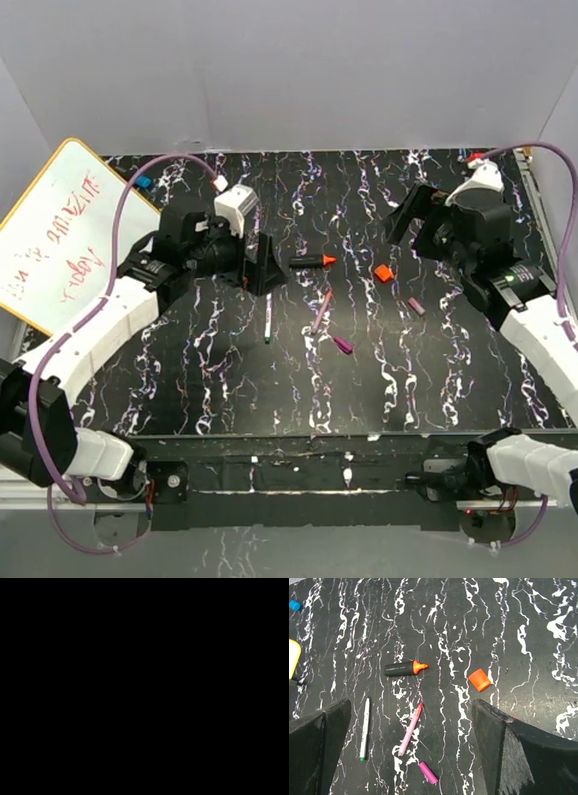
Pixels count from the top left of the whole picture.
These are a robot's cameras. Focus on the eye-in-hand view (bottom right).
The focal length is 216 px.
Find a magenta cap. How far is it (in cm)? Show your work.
Pixel: (428, 772)
Edge pixels: (420, 763), (435, 783)
Size in the image = √((435 - 420)² + (783 - 763)²) = 25 px
True size ≈ 4.3 cm
Distance = focal length × true size / size in the image = 216 × 4.3 / 25 = 37.2 cm
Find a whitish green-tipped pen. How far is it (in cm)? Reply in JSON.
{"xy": [364, 728], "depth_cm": 45.2}
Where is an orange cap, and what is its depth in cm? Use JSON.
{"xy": [480, 680], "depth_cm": 36.5}
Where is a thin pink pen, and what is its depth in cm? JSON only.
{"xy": [410, 728], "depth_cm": 40.7}
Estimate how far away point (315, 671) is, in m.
0.56
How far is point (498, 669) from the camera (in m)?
0.37
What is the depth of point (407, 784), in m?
0.40
